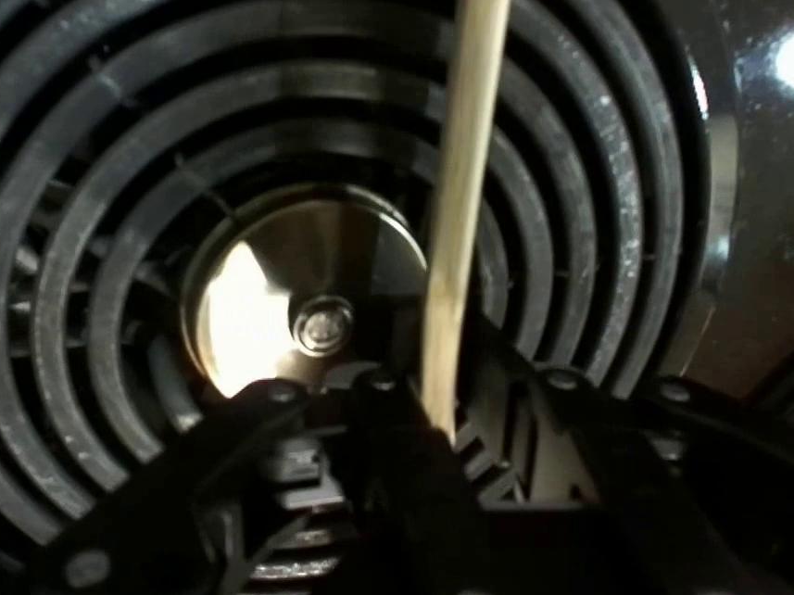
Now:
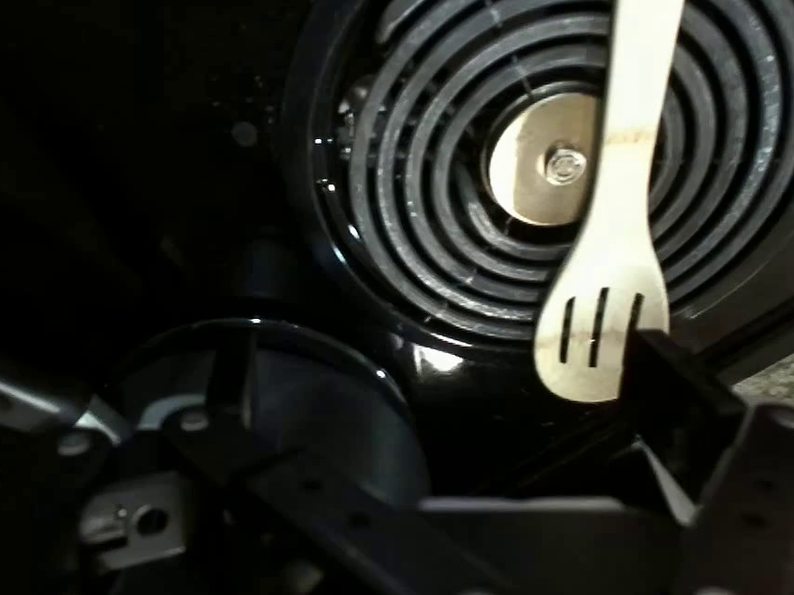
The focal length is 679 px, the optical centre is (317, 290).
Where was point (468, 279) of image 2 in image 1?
hidden
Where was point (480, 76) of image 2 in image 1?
[123, 199]
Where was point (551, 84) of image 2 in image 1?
[266, 195]
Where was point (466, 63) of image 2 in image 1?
[88, 180]
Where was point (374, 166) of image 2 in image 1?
out of view
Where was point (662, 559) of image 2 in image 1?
on the gripper
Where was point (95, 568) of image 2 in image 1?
on the gripper
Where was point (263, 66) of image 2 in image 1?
out of view
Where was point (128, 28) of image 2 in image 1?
out of view
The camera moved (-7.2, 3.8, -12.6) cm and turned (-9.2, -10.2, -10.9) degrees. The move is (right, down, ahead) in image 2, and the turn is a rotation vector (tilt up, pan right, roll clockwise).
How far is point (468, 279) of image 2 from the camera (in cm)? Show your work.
Same point in image 1: hidden, so can't triangulate
Depth by eye ≈ 31.9 cm
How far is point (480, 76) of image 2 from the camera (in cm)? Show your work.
Same point in image 1: (123, 199)
Lens distortion: small
Corrected for the turn = (123, 199) rotated by (9.2, 10.2, 10.9) degrees = (274, 65)
Disparity in x = 274 - 480 = -206 px
Pixels from centre = 274 - 317 = -43 px
Depth = (focal length × move right - pixels from centre × move ahead) / disparity = (679 × (-7.2) - (-43) × (-12.6)) / (-206) = (-4888.8 - 541.8) / (-206) = -5430.6 / (-206) = 26.4 cm
